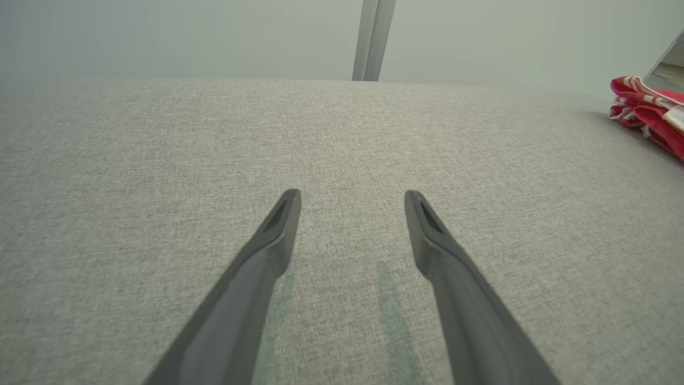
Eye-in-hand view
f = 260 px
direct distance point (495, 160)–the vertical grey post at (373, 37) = 19.4 inches
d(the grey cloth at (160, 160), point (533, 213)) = 9.7 inches
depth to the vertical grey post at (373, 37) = 23.2 inches
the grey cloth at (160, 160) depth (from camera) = 6.4 inches
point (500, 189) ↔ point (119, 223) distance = 9.2 inches
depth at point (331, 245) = 5.3 inches
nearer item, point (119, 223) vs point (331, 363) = point (331, 363)
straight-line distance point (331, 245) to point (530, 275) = 4.3 inches
